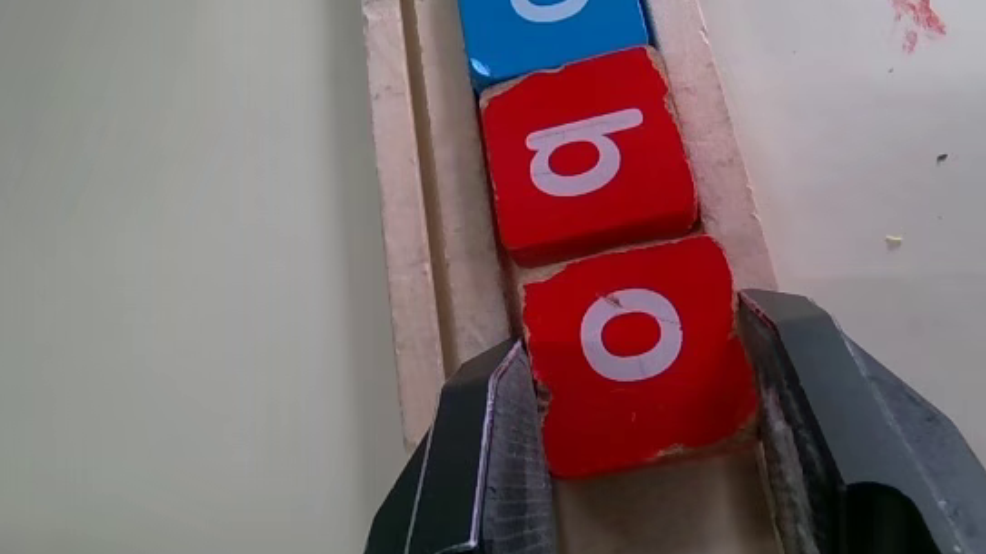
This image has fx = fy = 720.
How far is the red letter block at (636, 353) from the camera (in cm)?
10.3
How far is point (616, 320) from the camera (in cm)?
9.7
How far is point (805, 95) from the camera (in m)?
0.123
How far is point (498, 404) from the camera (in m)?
0.081
